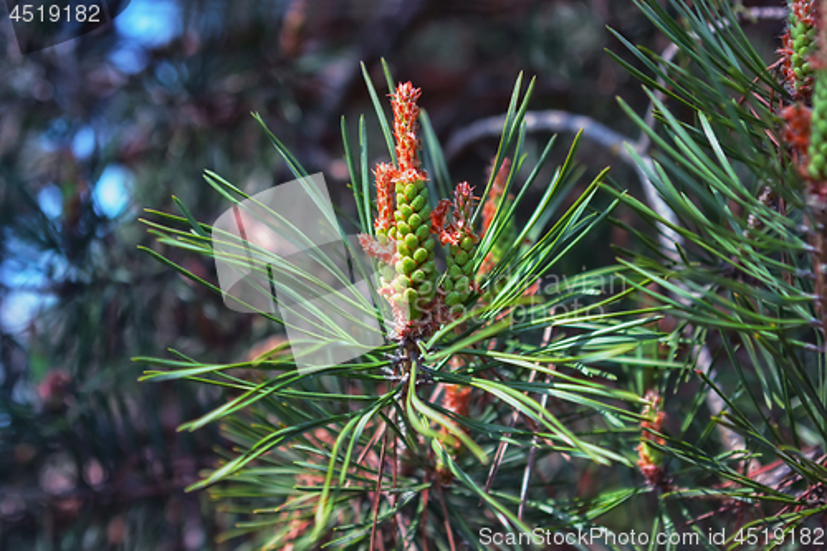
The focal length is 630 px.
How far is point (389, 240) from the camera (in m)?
0.168
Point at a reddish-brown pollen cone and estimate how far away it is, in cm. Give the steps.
Location: (406, 126)
Edge pixels: (404, 83), (407, 171)
Span in the image = √((407 − 404)² + (171 − 83)²) = 88 px
Actual span ≈ 2.2 cm
Depth = focal length × actual span / span in the image = 630 × 2.2 / 88 = 15.8 cm
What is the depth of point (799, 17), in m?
0.153
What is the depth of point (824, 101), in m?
0.132
